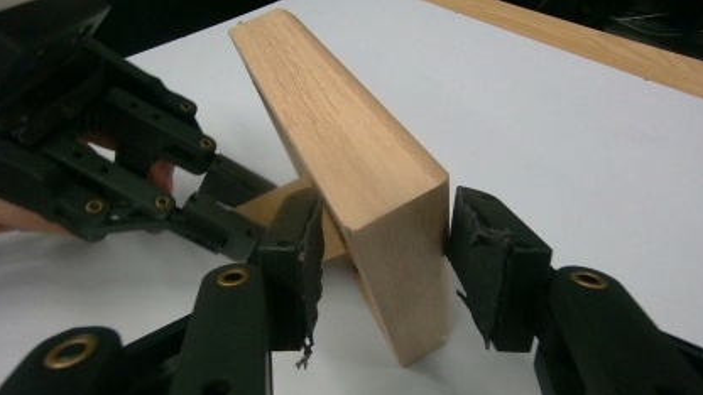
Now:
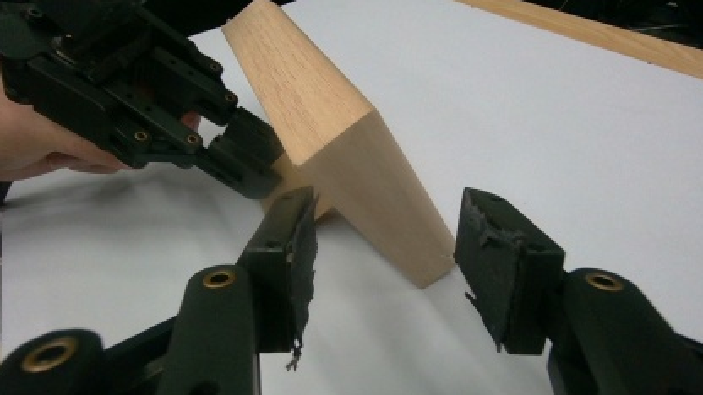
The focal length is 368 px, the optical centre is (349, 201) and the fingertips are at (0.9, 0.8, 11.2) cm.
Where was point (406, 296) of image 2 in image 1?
[393, 373]
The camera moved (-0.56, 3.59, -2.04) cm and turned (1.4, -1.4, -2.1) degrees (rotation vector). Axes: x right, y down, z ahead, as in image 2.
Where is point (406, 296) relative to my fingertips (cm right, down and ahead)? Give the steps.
Same point in image 1: (393, 373)
Lens distortion: small
Without the rotation = (393, 373) rotated by (-1.4, 1.4, 2.1) degrees = (396, 386)
Shift in y = 386 - 296 = 90 px
Pixels from centre = 386 - 201 = 185 px
Depth = (focal length * move down - pixels from centre * move ahead) / shift = (368 * 3.59 - 185 * (-2.04)) / 90 = (1321.12 - (-377.4)) / 90 = 1698.52 / 90 = 18.9 cm
Right of the camera = (x - centre x) * depth / focal length = (406 - 349) * 18.9 / 368 = 2.9 cm
Down from the camera = (y - centre y) * depth / focal length = (296 - 201) * 18.9 / 368 = 4.9 cm
Offset = (right, down, depth) - fingertips = (2.9, 4.9, 18.9) - (0.9, 0.8, 11.2) = (2.0, 4.1, 7.7) cm
Between the fingers? no
